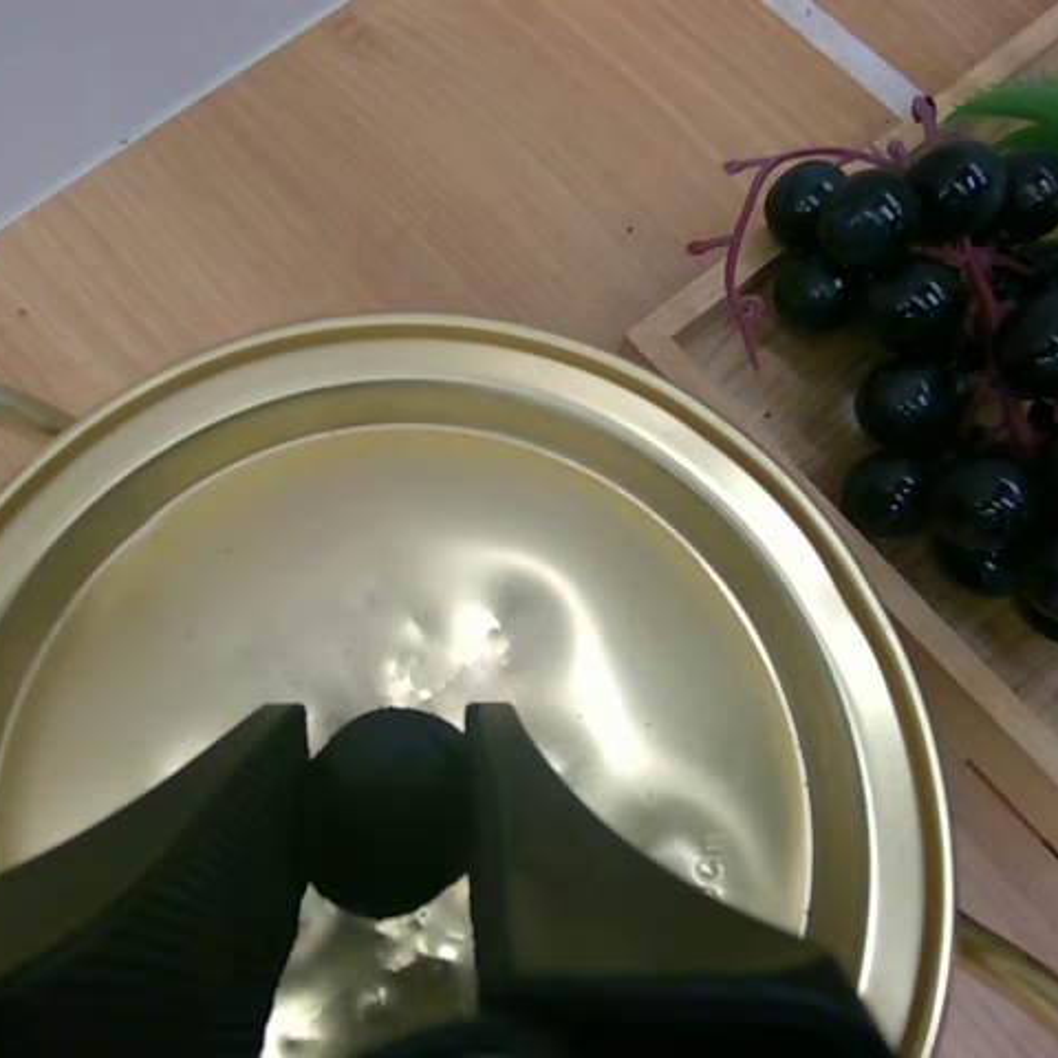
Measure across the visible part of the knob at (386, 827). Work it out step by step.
Actual span ≈ 2.8 cm
Edges: (386, 708), (386, 918)
Apparent span = 918 - 708 = 210 px
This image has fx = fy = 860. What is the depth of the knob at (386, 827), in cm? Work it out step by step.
Depth = focal length · actual span / apparent span = 860 · 2.8 / 210 = 11.5 cm
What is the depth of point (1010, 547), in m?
0.176
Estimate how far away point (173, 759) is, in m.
0.139
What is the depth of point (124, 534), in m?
0.147
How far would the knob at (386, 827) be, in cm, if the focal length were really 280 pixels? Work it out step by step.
Depth = focal length · actual span / apparent span = 280 · 2.8 / 210 = 3.7 cm
